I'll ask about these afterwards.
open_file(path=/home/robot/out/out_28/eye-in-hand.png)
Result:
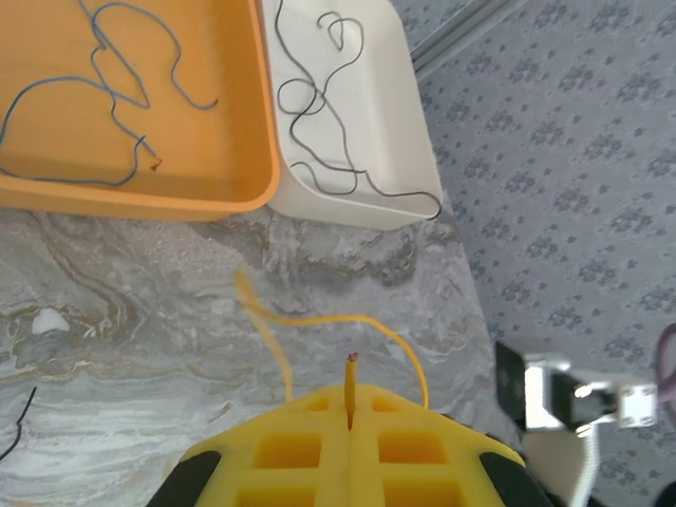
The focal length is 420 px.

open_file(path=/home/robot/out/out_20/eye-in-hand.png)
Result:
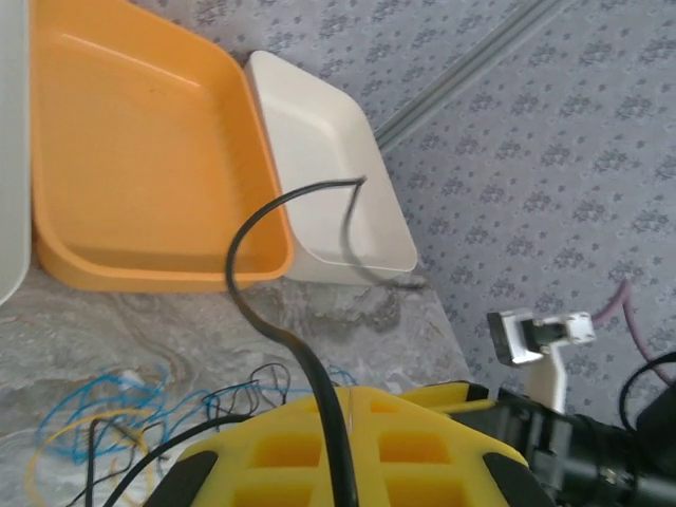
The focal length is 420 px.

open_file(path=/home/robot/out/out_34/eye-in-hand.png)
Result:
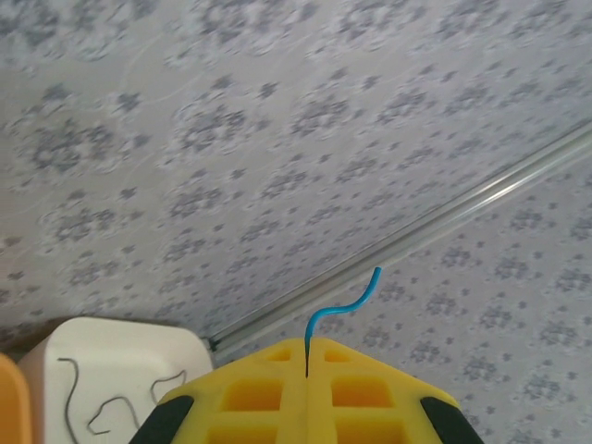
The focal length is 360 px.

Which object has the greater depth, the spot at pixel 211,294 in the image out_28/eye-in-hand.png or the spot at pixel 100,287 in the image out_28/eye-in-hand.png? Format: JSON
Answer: {"answer": "spot at pixel 211,294 in the image out_28/eye-in-hand.png"}
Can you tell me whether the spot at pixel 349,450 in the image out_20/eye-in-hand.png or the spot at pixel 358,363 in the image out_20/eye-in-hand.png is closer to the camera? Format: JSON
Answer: {"answer": "spot at pixel 349,450 in the image out_20/eye-in-hand.png"}
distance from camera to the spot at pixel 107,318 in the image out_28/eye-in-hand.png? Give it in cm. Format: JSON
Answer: {"answer_cm": 31.5}
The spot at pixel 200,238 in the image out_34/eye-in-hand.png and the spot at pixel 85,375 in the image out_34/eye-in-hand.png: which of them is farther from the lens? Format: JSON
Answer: {"answer": "spot at pixel 85,375 in the image out_34/eye-in-hand.png"}
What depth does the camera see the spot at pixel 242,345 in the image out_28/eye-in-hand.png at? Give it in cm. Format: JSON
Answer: {"answer_cm": 38.2}
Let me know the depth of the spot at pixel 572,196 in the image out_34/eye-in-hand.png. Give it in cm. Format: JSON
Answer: {"answer_cm": 59.1}
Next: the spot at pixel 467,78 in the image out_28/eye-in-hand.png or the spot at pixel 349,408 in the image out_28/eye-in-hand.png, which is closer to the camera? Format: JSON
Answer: {"answer": "spot at pixel 349,408 in the image out_28/eye-in-hand.png"}
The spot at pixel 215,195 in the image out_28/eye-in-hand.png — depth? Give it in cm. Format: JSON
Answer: {"answer_cm": 40.2}
